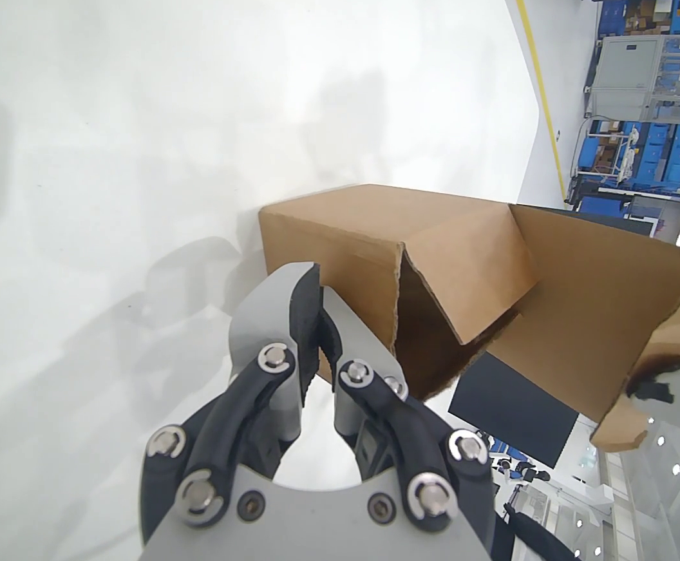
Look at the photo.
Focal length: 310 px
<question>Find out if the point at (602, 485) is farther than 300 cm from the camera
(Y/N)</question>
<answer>Y.</answer>
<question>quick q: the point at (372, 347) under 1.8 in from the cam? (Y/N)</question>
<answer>N.</answer>
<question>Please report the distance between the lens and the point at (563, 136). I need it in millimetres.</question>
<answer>About 4090 mm.</answer>
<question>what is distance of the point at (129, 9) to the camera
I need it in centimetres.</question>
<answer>About 8.6 cm.</answer>
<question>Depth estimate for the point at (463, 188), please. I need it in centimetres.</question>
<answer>About 32.0 cm.</answer>
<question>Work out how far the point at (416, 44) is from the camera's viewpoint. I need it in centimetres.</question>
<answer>About 20.2 cm.</answer>
